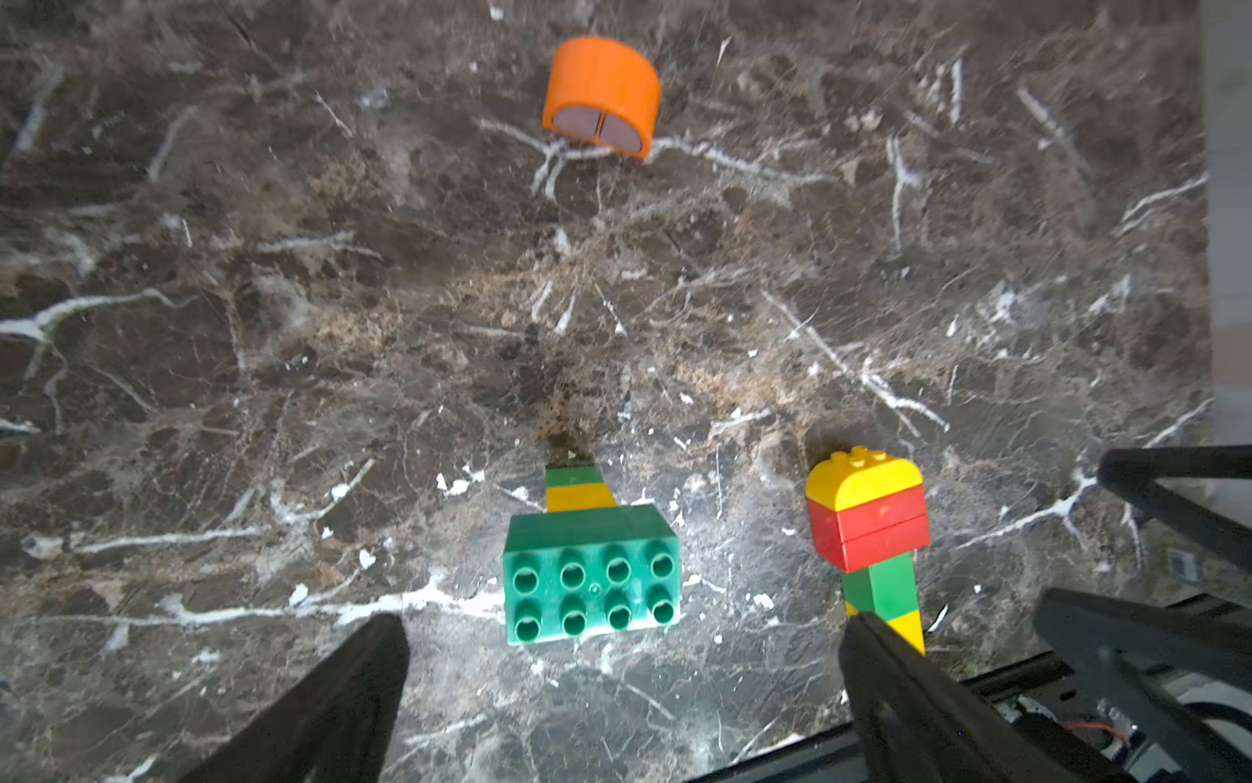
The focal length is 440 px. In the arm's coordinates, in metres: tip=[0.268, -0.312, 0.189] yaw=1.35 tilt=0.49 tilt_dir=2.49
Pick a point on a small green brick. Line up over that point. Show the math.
Small green brick: pixel (563, 477)
Where the gripper would land: (581, 532)
Error right in the image ≈ 0.001 m
Error up in the image ≈ 0.001 m
Image right, in the arm's axes = (cos(yaw), sin(yaw)) = (cos(1.35), sin(1.35)) = (0.219, 0.976)
Image up, in the arm's axes = (-sin(yaw), cos(yaw)) = (-0.976, 0.219)
Move = error right * image right + error up * image up = 0.001 * (0.219, 0.976) + 0.001 * (-0.976, 0.219) = (-0.001, 0.001) m
New position = tip + move = (0.268, -0.312) + (-0.001, 0.001) = (0.267, -0.311) m
Length of the move = sqrt((-0.001)^2 + 0.001^2) = 0.001 m
Lined up already (within 0.02 m)? 0.001 < 0.02, so yes
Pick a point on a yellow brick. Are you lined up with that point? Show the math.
Yellow brick: pixel (597, 493)
Where the gripper would land: (581, 532)
Error right in the image ≈ 0.015 m
Error up in the image ≈ 0.000 m
Image right, in the arm's axes = (cos(yaw), sin(yaw)) = (cos(1.35), sin(1.35)) = (0.219, 0.976)
Image up, in the arm's axes = (-sin(yaw), cos(yaw)) = (-0.976, 0.219)
Move = error right * image right + error up * image up = 0.015 * (0.219, 0.976) + 0.000 * (-0.976, 0.219) = (0.003, 0.015) m
New position = tip + move = (0.268, -0.312) + (0.003, 0.015) = (0.271, -0.297) m
Length of the move = sqrt(0.003^2 + 0.015^2) = 0.015 m
Lined up (within 0.02 m)? 0.015 < 0.02, so yes
